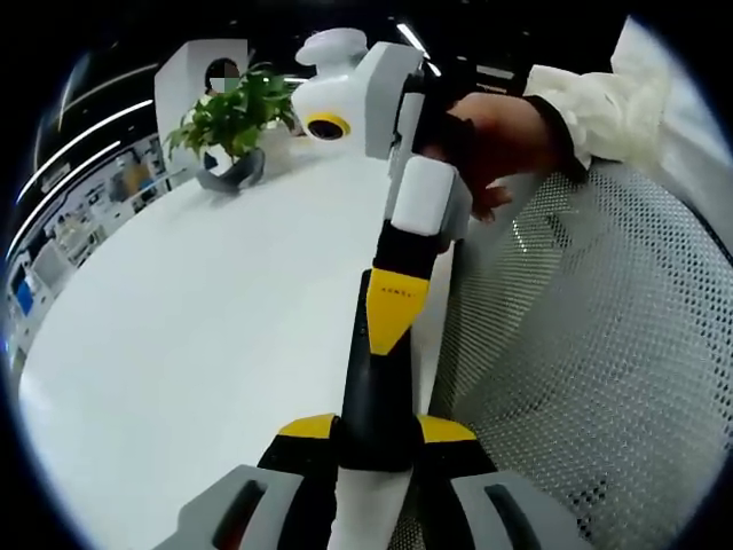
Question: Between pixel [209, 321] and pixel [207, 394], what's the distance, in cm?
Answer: 7.5 cm.

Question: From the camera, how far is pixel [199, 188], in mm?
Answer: 567 mm.

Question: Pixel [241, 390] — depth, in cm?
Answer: 13.5 cm.

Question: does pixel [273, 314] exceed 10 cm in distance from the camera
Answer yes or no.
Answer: Yes.

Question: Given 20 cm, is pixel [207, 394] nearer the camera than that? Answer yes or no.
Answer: Yes.

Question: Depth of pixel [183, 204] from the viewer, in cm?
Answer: 46.5 cm.

